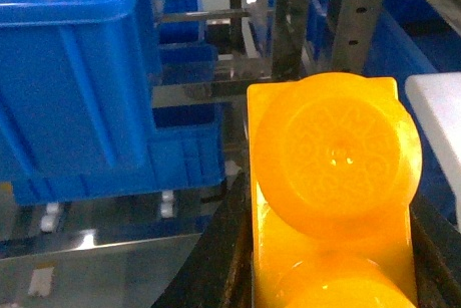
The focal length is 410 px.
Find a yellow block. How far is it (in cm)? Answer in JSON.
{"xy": [336, 149], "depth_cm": 6.9}
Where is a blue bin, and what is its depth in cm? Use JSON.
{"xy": [55, 56], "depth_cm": 26.5}
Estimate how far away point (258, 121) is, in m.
0.076
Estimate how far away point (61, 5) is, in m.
0.246
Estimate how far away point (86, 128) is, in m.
0.309
